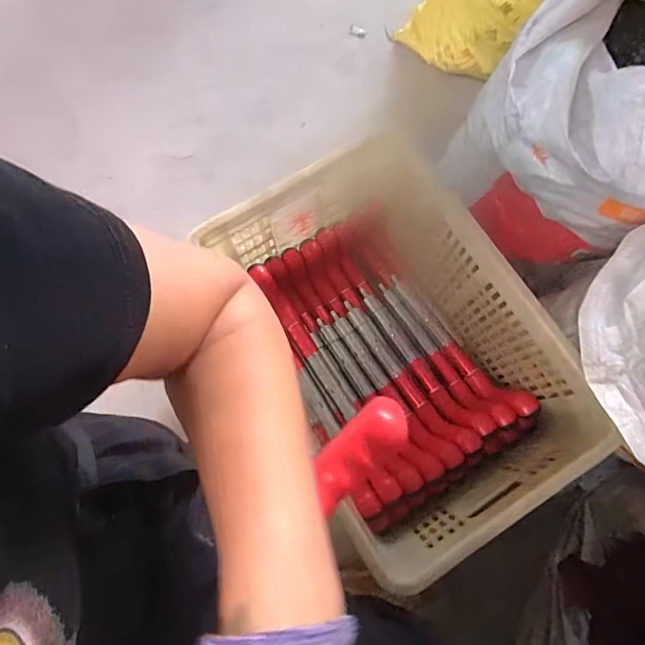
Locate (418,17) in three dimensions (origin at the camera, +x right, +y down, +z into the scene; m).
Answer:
(0.218, -0.693, 0.970)

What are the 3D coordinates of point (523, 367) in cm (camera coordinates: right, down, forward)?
(31.0, 7.0, 65.8)

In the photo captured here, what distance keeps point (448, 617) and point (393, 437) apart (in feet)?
2.079

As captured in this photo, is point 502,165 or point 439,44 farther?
point 439,44

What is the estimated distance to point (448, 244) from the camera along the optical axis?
65.3 centimetres

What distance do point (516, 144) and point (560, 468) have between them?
0.413 metres

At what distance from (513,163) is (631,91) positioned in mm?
205

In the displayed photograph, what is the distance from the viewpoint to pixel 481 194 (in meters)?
0.735

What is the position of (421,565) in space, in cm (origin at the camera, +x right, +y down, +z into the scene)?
(11.4, 28.0, 49.1)

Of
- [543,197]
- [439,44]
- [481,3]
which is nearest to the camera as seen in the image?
[543,197]

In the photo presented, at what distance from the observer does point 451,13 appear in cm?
87.4

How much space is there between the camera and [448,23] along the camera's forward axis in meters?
0.887

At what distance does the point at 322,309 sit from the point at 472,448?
344 mm

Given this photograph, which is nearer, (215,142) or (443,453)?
(443,453)

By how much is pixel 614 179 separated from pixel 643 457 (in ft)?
0.998

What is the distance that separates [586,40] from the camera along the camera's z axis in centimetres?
44.3

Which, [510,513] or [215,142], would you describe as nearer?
[510,513]

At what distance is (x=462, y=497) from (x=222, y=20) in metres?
1.381

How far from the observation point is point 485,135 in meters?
0.653

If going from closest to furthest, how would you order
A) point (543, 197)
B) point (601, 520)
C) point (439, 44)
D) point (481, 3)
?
point (543, 197) < point (601, 520) < point (481, 3) < point (439, 44)

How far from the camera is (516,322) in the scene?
0.598 meters

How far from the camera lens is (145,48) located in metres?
0.953

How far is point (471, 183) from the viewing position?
2.465ft
